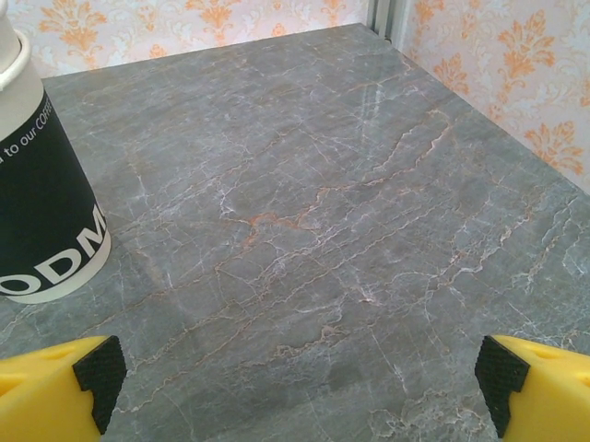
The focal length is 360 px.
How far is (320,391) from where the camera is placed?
156mm

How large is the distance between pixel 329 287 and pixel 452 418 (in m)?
0.079

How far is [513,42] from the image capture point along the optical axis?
1.026 ft

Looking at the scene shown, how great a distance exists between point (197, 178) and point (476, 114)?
22.8 cm

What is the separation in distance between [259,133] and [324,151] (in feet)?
0.183

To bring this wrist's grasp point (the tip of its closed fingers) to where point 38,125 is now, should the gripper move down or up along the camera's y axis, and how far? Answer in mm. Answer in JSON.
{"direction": "up", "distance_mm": 72}

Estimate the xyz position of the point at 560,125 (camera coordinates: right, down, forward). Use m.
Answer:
(0.216, -0.076, 0.295)

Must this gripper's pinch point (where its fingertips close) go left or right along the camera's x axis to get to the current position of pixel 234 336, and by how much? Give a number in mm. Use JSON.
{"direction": "left", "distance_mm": 31}

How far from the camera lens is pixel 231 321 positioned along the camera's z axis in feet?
0.585

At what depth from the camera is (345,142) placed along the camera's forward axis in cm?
27.4

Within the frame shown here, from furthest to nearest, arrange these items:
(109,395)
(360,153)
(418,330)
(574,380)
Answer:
(360,153)
(418,330)
(109,395)
(574,380)

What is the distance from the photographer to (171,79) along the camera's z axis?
0.346 meters

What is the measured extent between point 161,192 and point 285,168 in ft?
0.280

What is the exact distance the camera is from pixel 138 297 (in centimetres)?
18.8

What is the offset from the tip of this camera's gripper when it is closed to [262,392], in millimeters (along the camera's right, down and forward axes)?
(-16, 41, 63)

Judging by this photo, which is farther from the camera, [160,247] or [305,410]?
[160,247]

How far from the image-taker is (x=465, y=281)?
19.1 cm

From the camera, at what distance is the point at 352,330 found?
17.4 centimetres

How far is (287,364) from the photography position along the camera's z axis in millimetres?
164

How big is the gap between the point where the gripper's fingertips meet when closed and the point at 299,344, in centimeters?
8.0

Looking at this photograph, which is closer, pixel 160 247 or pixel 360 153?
pixel 160 247

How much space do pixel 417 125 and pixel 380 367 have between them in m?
0.197

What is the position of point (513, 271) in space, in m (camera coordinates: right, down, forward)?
(0.117, 0.029, 0.195)

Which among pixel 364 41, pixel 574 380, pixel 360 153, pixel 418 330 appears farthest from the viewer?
pixel 364 41

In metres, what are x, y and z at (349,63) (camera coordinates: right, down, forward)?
(0.051, -0.154, 0.359)

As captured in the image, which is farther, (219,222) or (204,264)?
(219,222)

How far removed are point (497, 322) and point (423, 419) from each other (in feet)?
0.204
